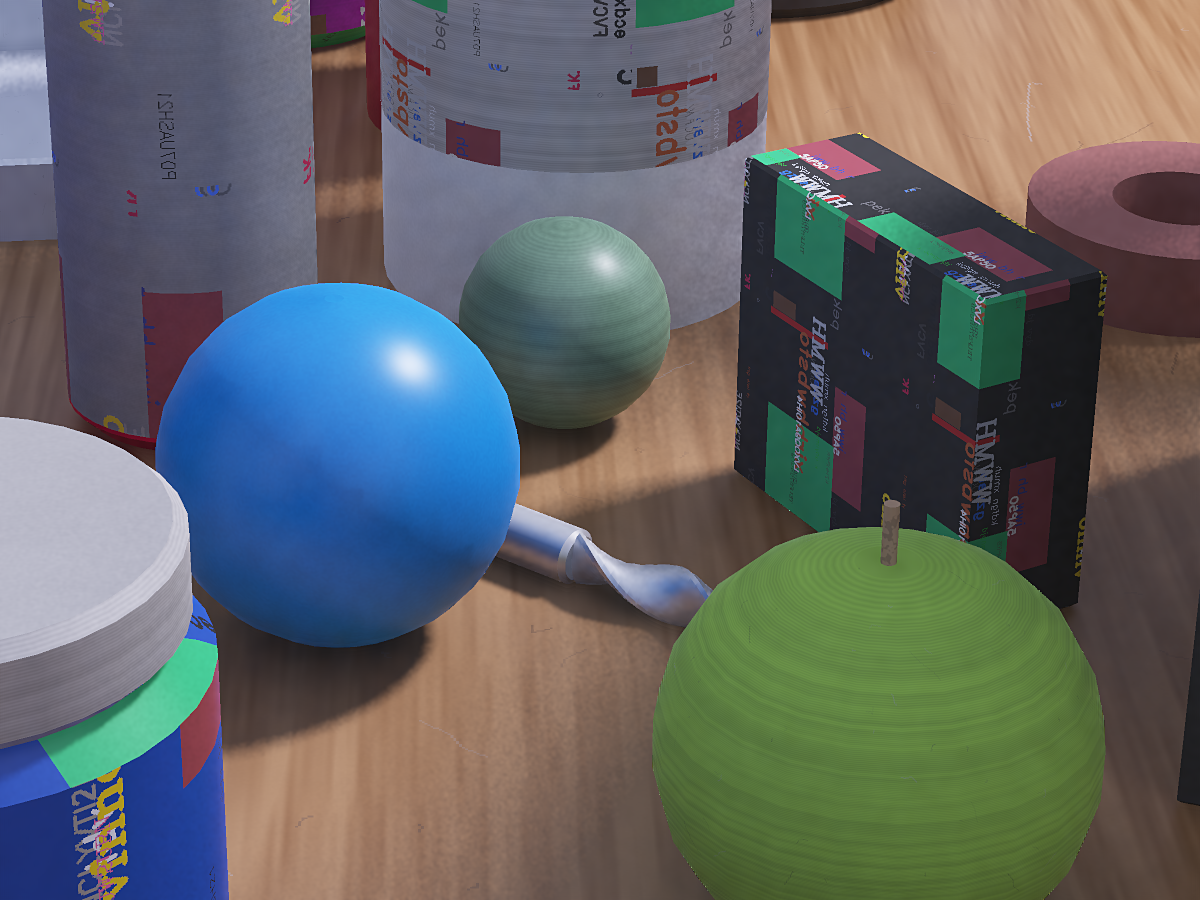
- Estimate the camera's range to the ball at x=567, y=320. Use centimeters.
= 67.0
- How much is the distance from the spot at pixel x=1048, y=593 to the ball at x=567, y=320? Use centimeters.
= 11.4
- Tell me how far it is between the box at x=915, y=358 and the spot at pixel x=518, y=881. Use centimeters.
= 13.0
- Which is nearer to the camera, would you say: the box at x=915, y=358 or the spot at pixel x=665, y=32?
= box at x=915, y=358
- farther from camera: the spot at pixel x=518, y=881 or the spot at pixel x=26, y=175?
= spot at pixel x=26, y=175
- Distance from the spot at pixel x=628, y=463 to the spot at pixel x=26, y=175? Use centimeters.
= 17.9
